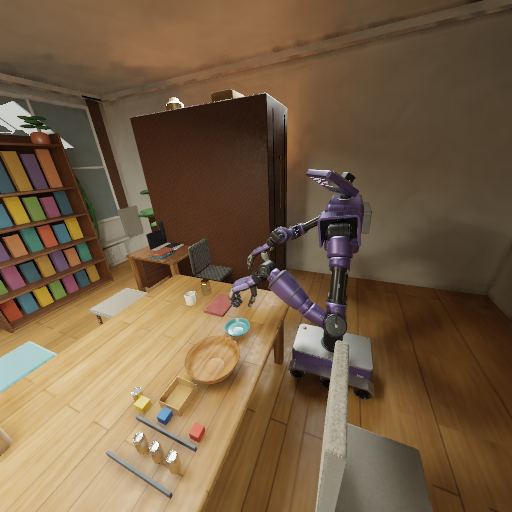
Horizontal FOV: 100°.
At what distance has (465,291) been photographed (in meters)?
3.016

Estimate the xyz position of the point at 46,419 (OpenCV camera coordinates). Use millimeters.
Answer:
(-1045, 815, 1063)

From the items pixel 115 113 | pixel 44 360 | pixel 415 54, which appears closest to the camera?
pixel 44 360

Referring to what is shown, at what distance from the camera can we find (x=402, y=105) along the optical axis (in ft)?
8.217

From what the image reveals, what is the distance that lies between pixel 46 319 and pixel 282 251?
11.361 ft

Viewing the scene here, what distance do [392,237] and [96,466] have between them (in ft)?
11.913

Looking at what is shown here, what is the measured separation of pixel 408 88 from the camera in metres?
2.430

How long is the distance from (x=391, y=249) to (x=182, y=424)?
3318 millimetres

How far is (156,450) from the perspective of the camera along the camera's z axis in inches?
33.43

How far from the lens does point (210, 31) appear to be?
2201mm

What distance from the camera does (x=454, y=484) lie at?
1.299 metres

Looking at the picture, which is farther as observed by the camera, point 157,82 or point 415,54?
point 157,82

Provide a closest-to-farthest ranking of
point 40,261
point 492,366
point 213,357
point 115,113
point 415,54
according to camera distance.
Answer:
point 213,357
point 492,366
point 415,54
point 40,261
point 115,113

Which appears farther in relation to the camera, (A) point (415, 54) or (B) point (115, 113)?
(B) point (115, 113)

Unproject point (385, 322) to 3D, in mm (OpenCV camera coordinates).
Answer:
(1561, 801, 2570)

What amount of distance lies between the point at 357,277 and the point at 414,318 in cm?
104.2

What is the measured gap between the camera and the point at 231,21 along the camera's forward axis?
206.4 centimetres

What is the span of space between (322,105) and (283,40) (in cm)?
82.5

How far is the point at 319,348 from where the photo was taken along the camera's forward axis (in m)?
1.933

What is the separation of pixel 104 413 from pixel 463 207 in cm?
396.4

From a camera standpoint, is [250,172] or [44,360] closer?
[44,360]

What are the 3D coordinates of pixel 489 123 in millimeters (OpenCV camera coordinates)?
(2520, -1430, 2301)

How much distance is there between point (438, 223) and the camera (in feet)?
9.261
